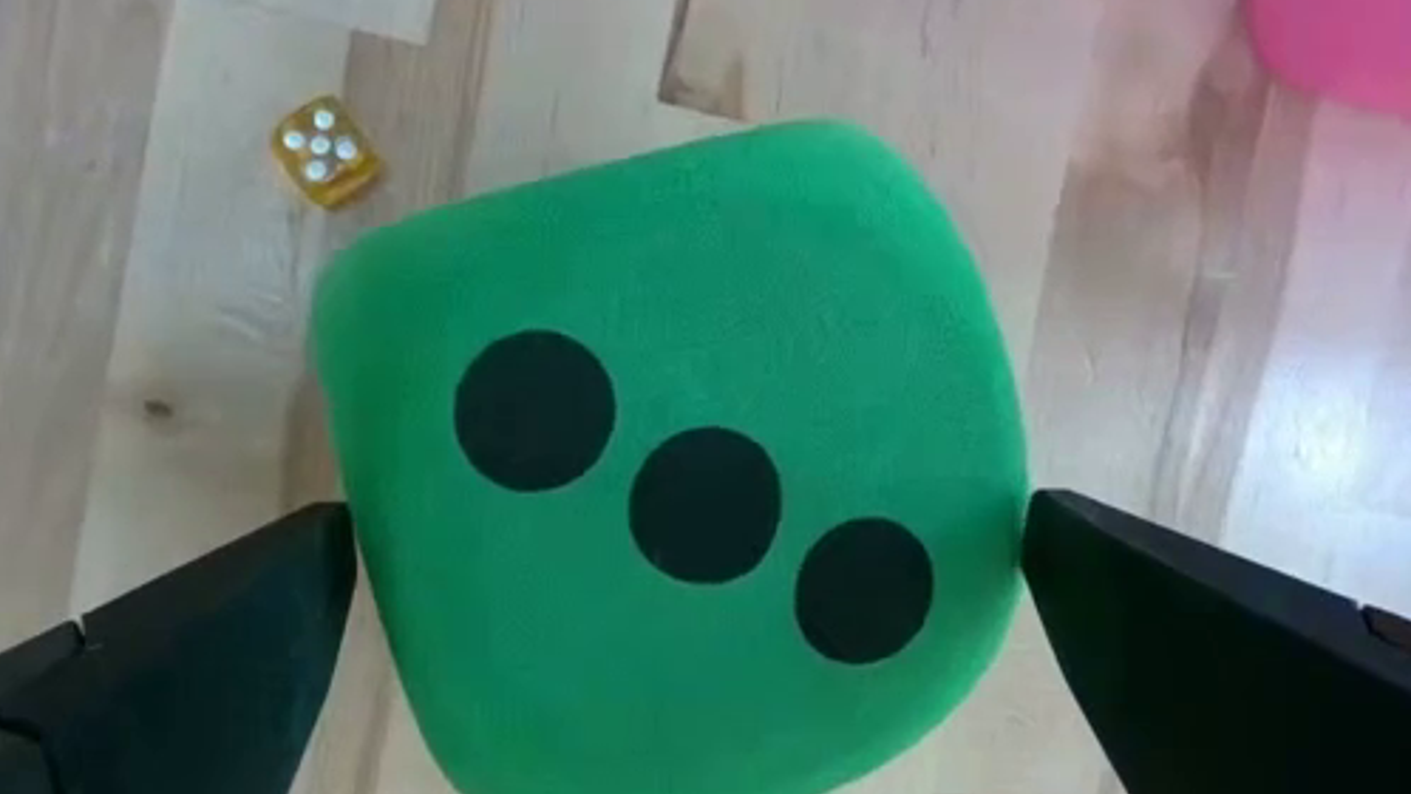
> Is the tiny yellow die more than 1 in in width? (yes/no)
no
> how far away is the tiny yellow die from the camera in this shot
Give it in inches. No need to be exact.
6 in or so.
